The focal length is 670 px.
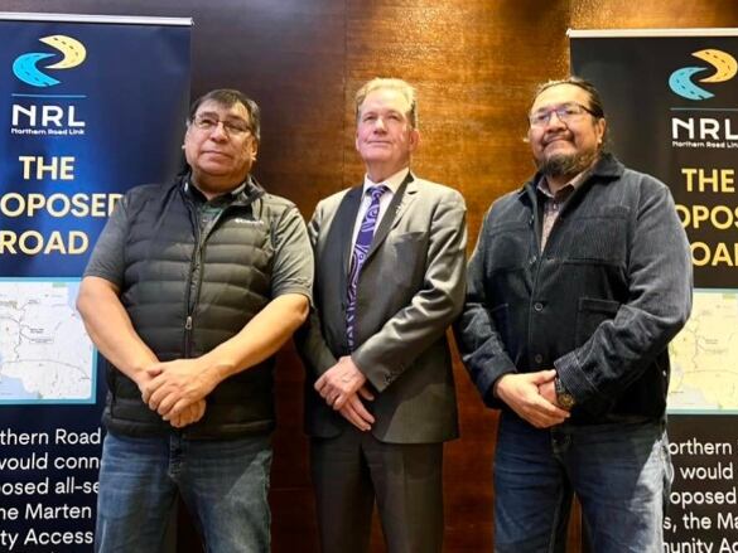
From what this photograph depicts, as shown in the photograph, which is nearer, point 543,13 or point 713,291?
point 713,291

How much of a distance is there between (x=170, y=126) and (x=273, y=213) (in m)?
0.83

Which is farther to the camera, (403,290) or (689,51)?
(689,51)

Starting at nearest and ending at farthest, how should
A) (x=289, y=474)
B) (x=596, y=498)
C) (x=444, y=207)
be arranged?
(x=596, y=498)
(x=444, y=207)
(x=289, y=474)

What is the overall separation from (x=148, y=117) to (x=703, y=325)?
2254 millimetres

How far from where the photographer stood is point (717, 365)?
8.17 ft

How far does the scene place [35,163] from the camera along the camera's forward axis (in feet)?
8.30

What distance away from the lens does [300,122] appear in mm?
2968

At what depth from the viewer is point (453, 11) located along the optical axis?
3.03 m

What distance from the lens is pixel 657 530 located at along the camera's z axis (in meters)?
1.65

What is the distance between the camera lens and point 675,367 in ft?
8.21

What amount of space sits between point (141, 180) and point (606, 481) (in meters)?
1.92

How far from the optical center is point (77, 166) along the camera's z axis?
2.54m

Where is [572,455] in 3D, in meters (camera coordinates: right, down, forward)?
(0.53, 0.47, 1.72)

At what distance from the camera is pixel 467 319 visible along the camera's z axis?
76.3 inches

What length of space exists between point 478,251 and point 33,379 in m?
1.67

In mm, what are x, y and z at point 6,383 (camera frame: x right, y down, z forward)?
(-1308, 388, 2457)

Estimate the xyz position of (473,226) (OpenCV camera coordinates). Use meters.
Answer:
(0.47, -0.23, 2.97)

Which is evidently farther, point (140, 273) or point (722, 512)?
point (722, 512)

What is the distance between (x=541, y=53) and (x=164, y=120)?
5.53 ft

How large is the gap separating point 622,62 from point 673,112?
0.28m

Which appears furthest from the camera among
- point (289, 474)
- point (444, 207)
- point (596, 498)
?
point (289, 474)

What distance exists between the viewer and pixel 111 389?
186 cm
